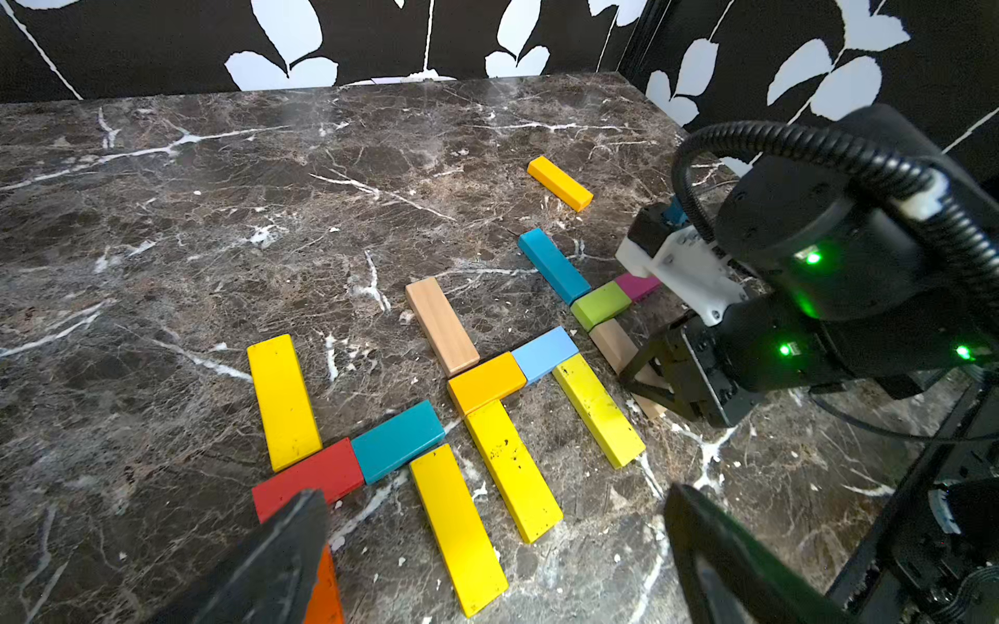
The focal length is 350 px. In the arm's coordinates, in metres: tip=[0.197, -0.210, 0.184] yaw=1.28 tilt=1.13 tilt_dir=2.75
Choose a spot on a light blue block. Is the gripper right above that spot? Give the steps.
Light blue block: pixel (543, 353)
Where the gripper would land: (437, 549)
Offset right in the picture: about 0.081 m
Offset up in the picture: about 0.136 m
Picture right, in the arm's axes = (cos(yaw), sin(yaw)) = (cos(1.28), sin(1.28)) = (0.287, 0.958)
Picture up, in the arm's axes = (-sin(yaw), cos(yaw)) = (-0.958, 0.287)
Move = offset right * picture right + offset up * picture up = 0.081 * (0.287, 0.958) + 0.136 * (-0.958, 0.287) = (-0.107, 0.117) m
Goal = tip + move = (0.197, -0.210) + (-0.107, 0.117) = (0.090, -0.093) m
Length of the move = sqrt((-0.107)^2 + 0.117^2) = 0.159 m
Lined up (within 0.02 m)? 0.159 >= 0.02, so no
